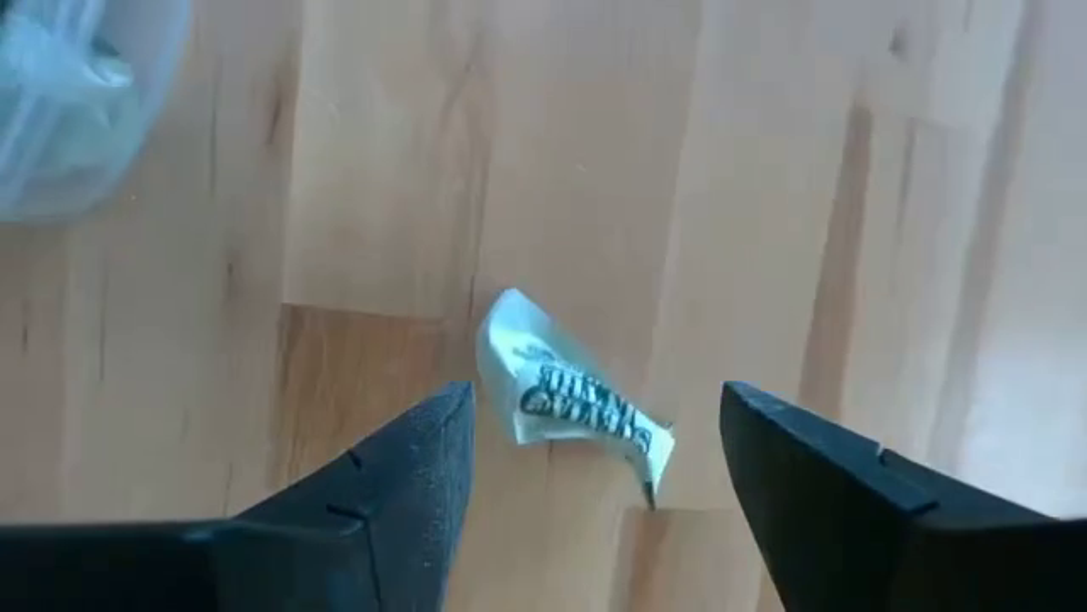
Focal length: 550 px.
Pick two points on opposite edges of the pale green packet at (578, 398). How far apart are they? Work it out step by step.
True span ≈ 2.4 cm
Endpoints: (540, 441), (602, 373)
Span in pixels = √((602 − 540)² + (441 − 373)²) = 92 px
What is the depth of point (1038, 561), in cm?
4.4
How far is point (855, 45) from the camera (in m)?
0.14
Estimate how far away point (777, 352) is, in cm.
14.8
